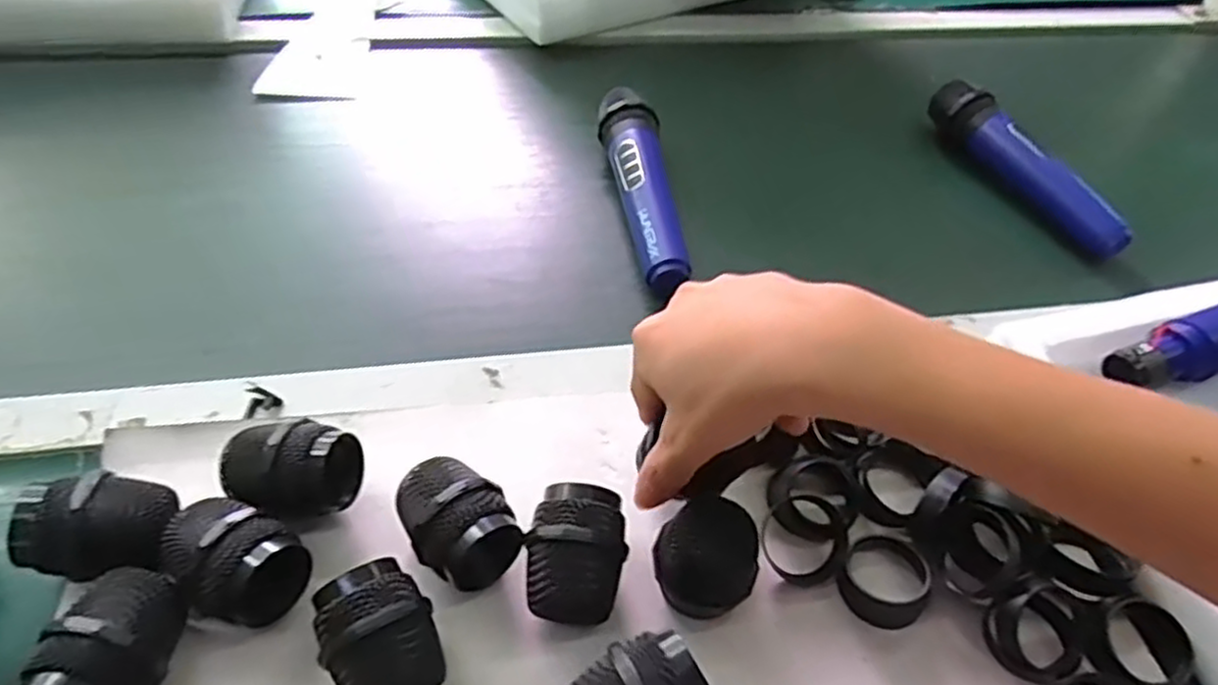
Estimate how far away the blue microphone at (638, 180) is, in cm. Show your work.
Edge pixels: (614, 87), (677, 288)
Physical size across the line of sight ≈ 15.8 cm
Size in the image = sqrt((677 - 614)^2 + (288 - 87)^2) = 211 px
Focal length ≈ 740 px
Distance = focal length * physical size / size in the image = 740 * 15.8 / 211 = 55.4 cm
